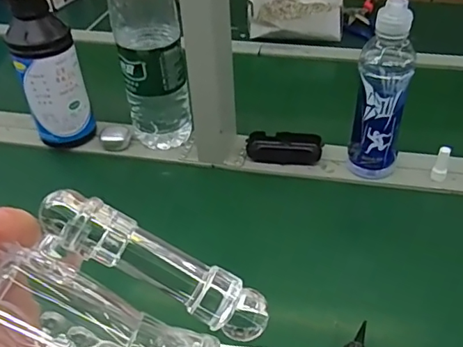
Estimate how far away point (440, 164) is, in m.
0.70
